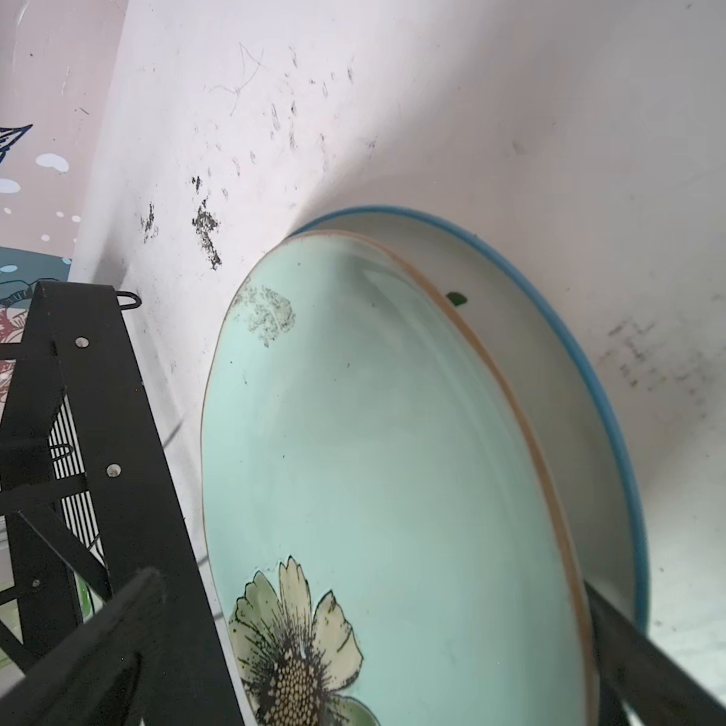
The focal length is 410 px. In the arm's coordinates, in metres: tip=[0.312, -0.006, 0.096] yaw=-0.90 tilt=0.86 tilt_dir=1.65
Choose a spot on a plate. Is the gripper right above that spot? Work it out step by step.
Plate: at (397, 581)
Spot straight below the gripper: (502, 493)
Offset right in the picture ≈ -0.014 m
Offset up in the picture ≈ -0.017 m
Picture right, in the arm's axes = (cos(yaw), sin(yaw)) = (cos(-0.90), sin(-0.90)) = (0.622, -0.783)
Picture up, in the arm's axes = (-sin(yaw), cos(yaw)) = (0.783, 0.622)
Move = offset right × picture right + offset up × picture up = -0.014 × (0.622, -0.783) + (-0.017) × (0.783, 0.622) = (-0.022, 0.000) m
Goal = tip + move = (0.312, -0.006) + (-0.022, 0.000) = (0.290, -0.006) m
Length of the move = √((-0.022)² + 0.000²) = 0.022 m
Lined up (within 0.02 m)? 0.022 ≥ 0.02, so no
